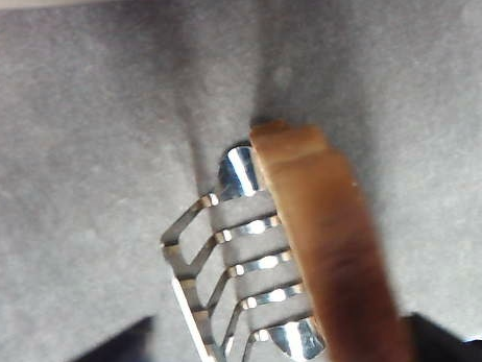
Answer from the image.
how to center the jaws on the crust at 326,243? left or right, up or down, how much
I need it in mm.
right: 9 millimetres / up: 35 millimetres
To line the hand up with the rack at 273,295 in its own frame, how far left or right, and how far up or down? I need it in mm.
left: 4 millimetres / down: 44 millimetres
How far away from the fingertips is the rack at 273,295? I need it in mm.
around 112 millimetres
